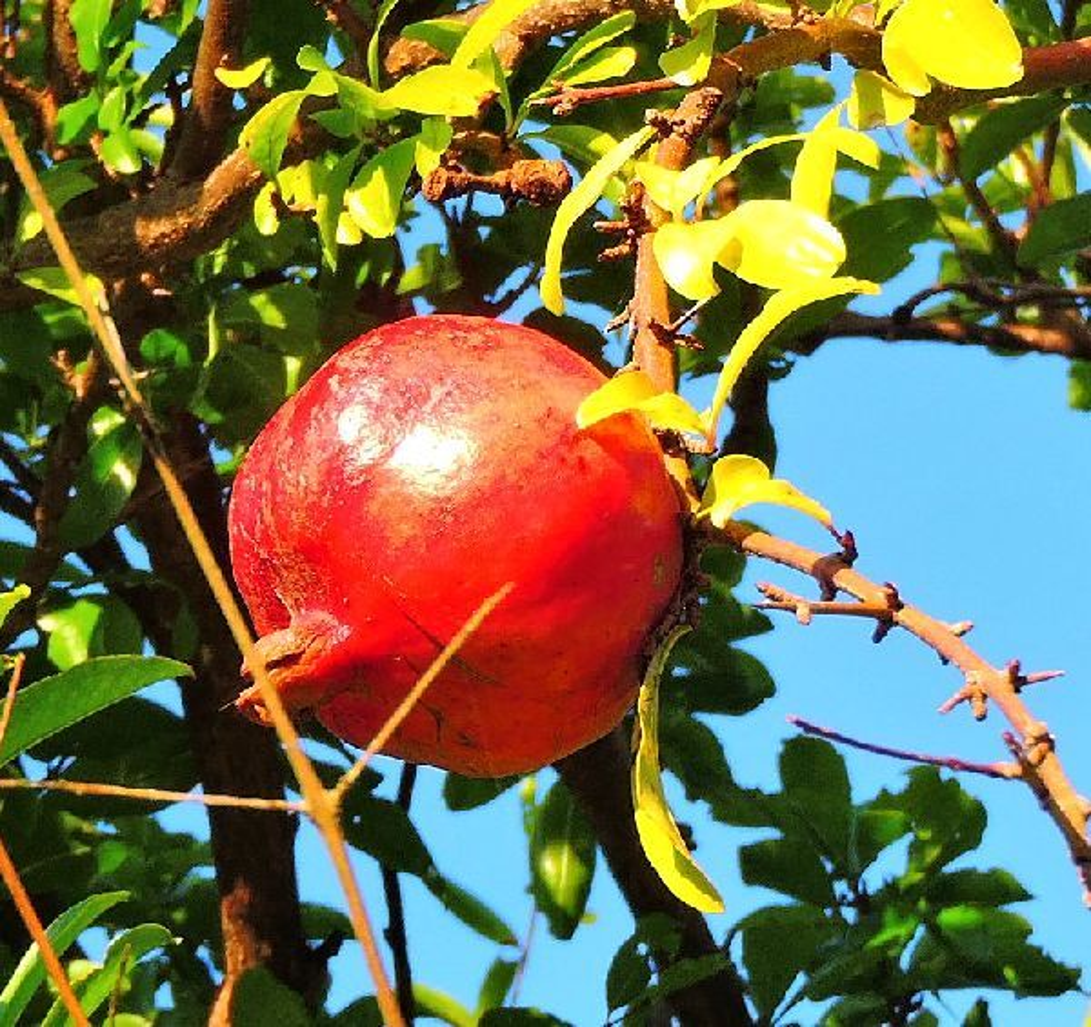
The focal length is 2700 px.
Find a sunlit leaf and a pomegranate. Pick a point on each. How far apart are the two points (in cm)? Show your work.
Sunlit leaf: at (655, 798), depth ≈ 52.7 cm
Pomegranate: at (448, 537), depth ≈ 51.0 cm
Offset in the image plane ≈ 6.5 cm
Depth offset = 52.7 - 51.0 = 1.7 cm
Straight-line distance = √(offset in the image plane² + depth offset²) = √(6.5² + 1.7²) = 6.7 cm
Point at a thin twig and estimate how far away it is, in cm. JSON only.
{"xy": [910, 755], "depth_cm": 49.9}
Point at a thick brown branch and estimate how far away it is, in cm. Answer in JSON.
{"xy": [644, 882], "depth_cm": 83.7}
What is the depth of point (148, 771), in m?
0.857
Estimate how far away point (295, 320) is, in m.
0.796
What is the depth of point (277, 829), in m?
0.861
